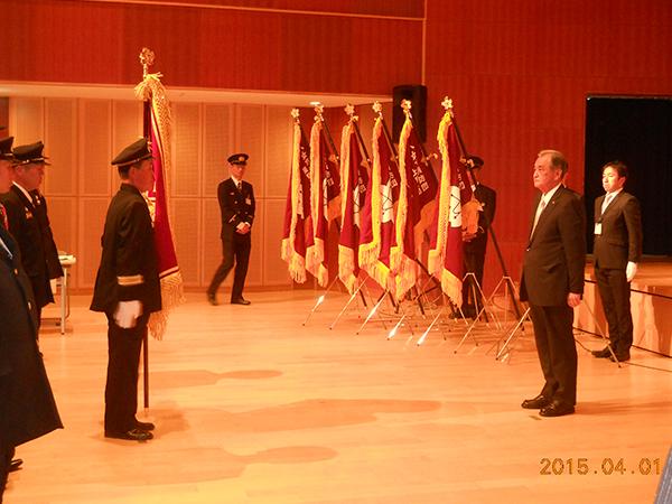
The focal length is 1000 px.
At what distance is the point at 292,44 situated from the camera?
1084cm

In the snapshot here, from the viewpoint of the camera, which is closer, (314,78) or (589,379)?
(589,379)

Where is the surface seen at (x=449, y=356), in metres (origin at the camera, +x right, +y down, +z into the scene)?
(0.89, 0.82, 7.85)

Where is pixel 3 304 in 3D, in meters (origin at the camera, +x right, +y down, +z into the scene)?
(-0.98, 0.15, 2.97)

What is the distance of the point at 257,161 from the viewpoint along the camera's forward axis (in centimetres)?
1230

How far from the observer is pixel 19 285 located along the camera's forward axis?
3084 mm

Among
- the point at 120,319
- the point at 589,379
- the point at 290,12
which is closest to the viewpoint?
the point at 120,319

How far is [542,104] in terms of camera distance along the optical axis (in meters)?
11.2

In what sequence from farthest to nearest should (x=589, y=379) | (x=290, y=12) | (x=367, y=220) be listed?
1. (x=290, y=12)
2. (x=367, y=220)
3. (x=589, y=379)

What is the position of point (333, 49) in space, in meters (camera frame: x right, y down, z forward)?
(-0.03, -2.20, 10.95)

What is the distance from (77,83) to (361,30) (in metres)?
3.10

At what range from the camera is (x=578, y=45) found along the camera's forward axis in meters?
11.2

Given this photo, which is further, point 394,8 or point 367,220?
point 394,8

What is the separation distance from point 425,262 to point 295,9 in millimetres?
3073

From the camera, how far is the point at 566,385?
588cm

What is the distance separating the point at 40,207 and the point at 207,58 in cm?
372

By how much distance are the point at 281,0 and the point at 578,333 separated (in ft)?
15.6

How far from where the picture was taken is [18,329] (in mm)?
3002

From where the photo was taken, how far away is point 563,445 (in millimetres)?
5203

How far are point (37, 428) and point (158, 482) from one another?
154 cm

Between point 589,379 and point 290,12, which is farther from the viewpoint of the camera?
point 290,12

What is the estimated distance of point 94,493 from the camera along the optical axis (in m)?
4.32

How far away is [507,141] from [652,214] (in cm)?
336
